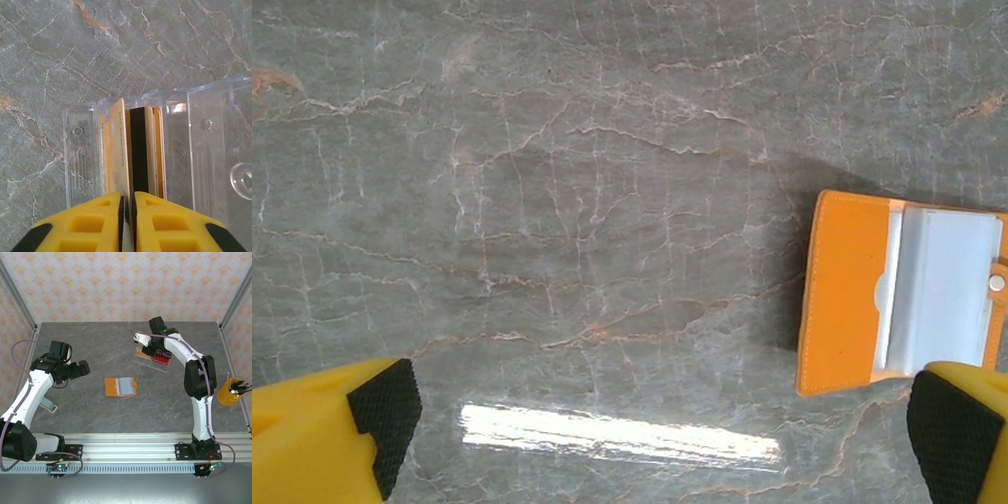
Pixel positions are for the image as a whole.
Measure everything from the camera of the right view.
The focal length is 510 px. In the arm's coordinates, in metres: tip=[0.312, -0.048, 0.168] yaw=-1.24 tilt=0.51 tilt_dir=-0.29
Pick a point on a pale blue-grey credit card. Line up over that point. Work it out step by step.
Pale blue-grey credit card: pixel (947, 286)
Going straight down, the gripper lands at: (565, 257)
Offset right in the image ≈ 0.214 m
Offset up in the image ≈ -0.028 m
Image right, in the arm's axes = (cos(yaw), sin(yaw)) = (cos(-1.24), sin(-1.24)) = (0.325, -0.946)
Image up, in the arm's axes = (-sin(yaw), cos(yaw)) = (0.946, 0.325)
Move = offset right * image right + offset up * image up = 0.214 * (0.325, -0.946) + (-0.028) * (0.946, 0.325) = (0.043, -0.212) m
New position = tip + move = (0.312, -0.048) + (0.043, -0.212) = (0.355, -0.260) m
Length of the move = sqrt(0.043^2 + (-0.212)^2) = 0.216 m
Lined up before the move (within 0.02 m)? 0.216 >= 0.02, so no
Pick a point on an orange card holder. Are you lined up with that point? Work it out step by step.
Orange card holder: pixel (846, 293)
Going straight down, the gripper lands at: (565, 257)
Offset right in the image ≈ 0.142 m
Offset up in the image ≈ -0.024 m
Image right, in the arm's axes = (cos(yaw), sin(yaw)) = (cos(-1.24), sin(-1.24)) = (0.325, -0.946)
Image up, in the arm's axes = (-sin(yaw), cos(yaw)) = (0.946, 0.325)
Move = offset right * image right + offset up * image up = 0.142 * (0.325, -0.946) + (-0.024) * (0.946, 0.325) = (0.023, -0.142) m
New position = tip + move = (0.312, -0.048) + (0.023, -0.142) = (0.335, -0.190) m
Length of the move = sqrt(0.023^2 + (-0.142)^2) = 0.144 m
Lined up (within 0.02 m)? 0.144 >= 0.02, so no
